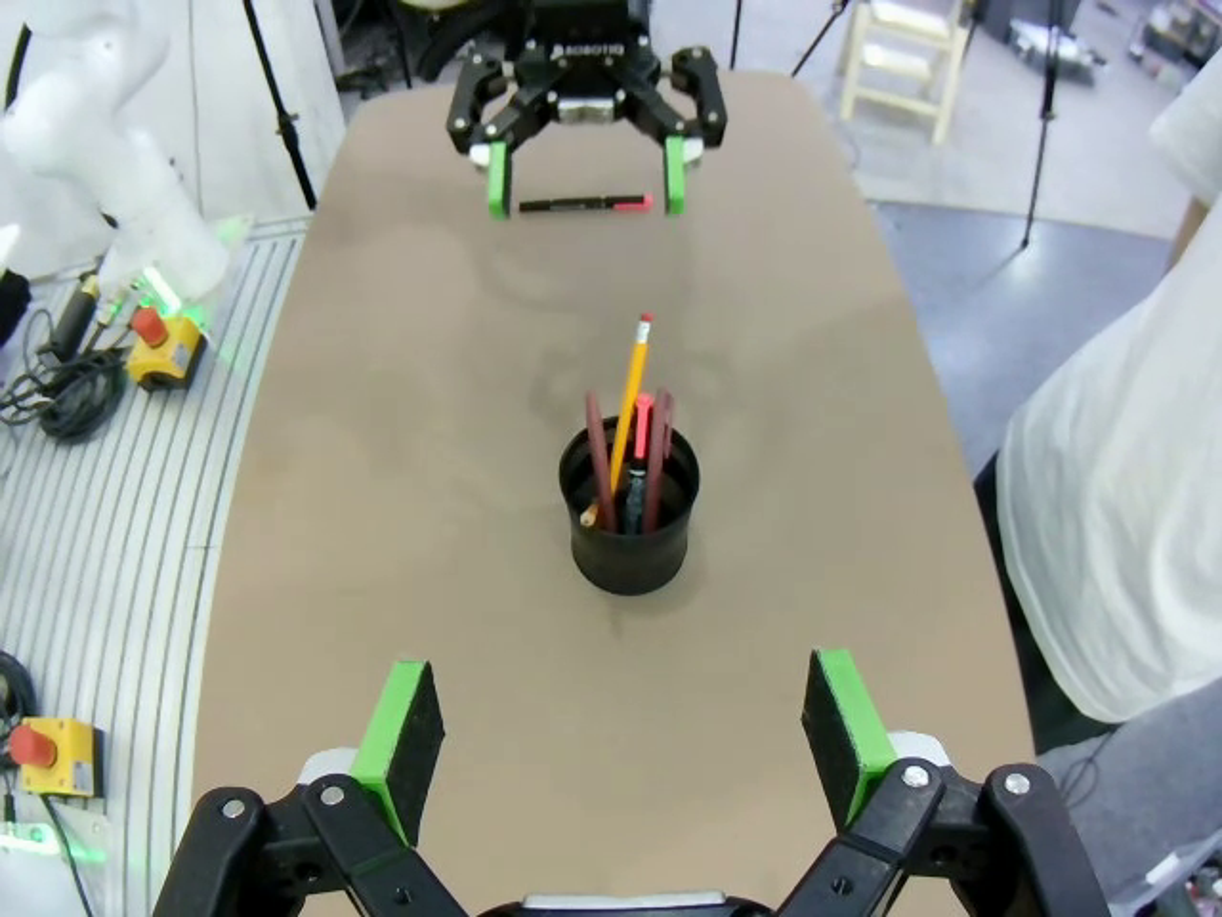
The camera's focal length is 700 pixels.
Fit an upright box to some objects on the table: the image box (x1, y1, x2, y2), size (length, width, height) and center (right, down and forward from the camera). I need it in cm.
black pen cup: [559, 430, 701, 596]; [8.4, 7.7, 8.8]; [1.1, 4.4, 44.7] cm

